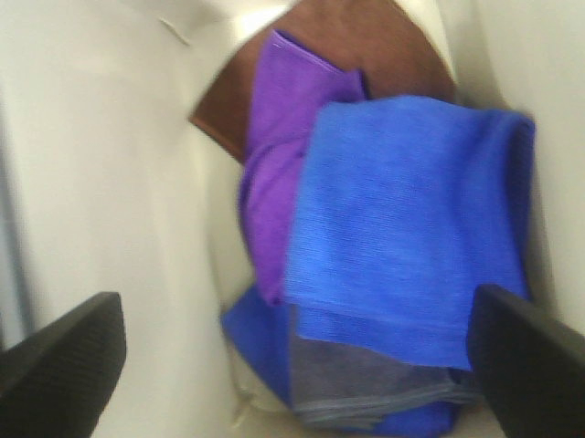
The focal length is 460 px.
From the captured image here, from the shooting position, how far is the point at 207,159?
15.08 inches

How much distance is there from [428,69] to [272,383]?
0.261 meters

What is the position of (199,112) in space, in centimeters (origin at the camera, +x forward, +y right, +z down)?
(37.9, -7.7, -7.5)

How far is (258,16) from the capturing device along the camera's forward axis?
1.244 ft

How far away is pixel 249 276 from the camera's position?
1.224 ft

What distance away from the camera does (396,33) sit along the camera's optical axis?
33.4 centimetres

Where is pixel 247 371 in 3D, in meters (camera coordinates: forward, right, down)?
(0.371, -0.037, 0.137)

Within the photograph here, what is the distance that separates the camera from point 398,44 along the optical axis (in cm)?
33.3

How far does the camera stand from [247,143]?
1.189 feet

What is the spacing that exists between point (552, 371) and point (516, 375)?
1.1 centimetres

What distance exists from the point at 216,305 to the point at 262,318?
44 mm

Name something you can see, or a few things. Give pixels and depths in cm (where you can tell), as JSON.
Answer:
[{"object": "purple cloth", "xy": [275, 182]}, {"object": "brown cloth", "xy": [366, 46], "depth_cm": 33.7}, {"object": "grey cloth", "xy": [366, 384]}]

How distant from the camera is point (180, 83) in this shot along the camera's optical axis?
15.17 inches

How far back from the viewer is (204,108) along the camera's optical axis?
0.379 m

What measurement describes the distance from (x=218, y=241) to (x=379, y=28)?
0.680ft
